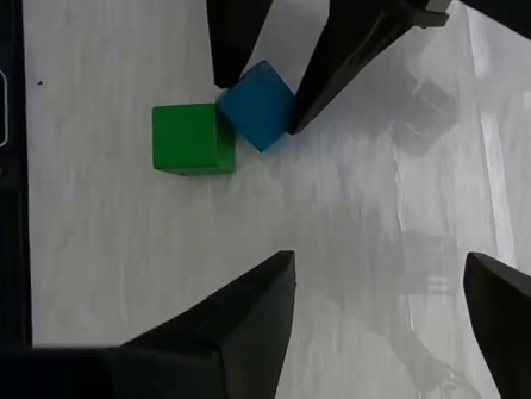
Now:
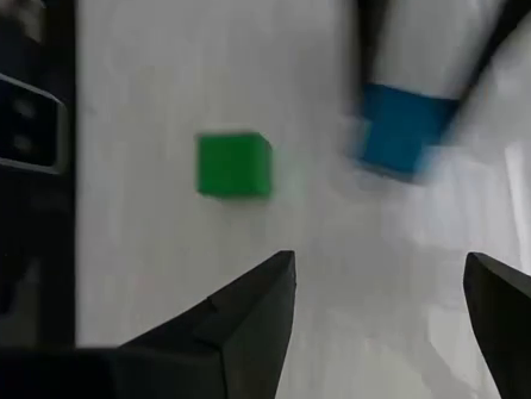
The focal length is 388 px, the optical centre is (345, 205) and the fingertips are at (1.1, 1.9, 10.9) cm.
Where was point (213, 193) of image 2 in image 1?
[172, 170]
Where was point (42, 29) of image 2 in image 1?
out of view
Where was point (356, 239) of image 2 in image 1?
[325, 220]
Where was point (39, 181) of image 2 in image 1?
out of view
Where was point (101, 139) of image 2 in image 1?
[53, 114]
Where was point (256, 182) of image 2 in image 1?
[218, 158]
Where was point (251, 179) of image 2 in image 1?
[212, 155]
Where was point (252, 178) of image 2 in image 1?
[213, 153]
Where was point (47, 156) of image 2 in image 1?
out of view
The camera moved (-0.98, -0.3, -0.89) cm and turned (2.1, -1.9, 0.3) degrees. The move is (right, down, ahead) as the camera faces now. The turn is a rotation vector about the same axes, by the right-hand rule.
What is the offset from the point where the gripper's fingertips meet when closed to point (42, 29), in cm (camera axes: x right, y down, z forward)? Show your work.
Match in image 1: out of view, so can't triangulate
Depth ≈ 22.6 cm
Right of the camera ≈ -17.9 cm
Down from the camera ≈ -10.4 cm
From the fingertips = (right, down, depth) − fingertips = (-17.9, -10.4, 22.6) − (1.1, 1.9, 10.9) = (-19.0, -12.3, 11.7) cm
If I closed now, would that point be between the fingertips? no
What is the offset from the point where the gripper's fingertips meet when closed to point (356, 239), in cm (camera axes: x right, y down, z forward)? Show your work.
Match in image 1: (325, 220)
Lens distortion: small
With the camera's turn undone = (325, 220) rotated by (-2.1, 1.9, -0.3) degrees = (338, 234)
Disparity in x = 338 − 356 = -18 px
Pixels from centre = 338 − 345 = -7 px
Depth = (focal length × move right − pixels from centre × move ahead) / disparity = (388 × (-0.98) − (-7) × (-0.89)) / (-18) = (-380.24 − 6.23) / (-18) = -386.47 / (-18) = 21.5 cm
Right of the camera = (x − centre x) × depth / focal length = (356 − 345) × 21.5 / 388 = 0.6 cm
Down from the camera = (y − centre y) × depth / focal length = (239 − 205) × 21.5 / 388 = 1.9 cm
From the fingertips = (right, down, depth) − fingertips = (0.6, 1.9, 21.5) − (1.1, 1.9, 10.9) = (-0.5, 0.0, 10.6) cm
If I closed now, would that point be between the fingertips? no
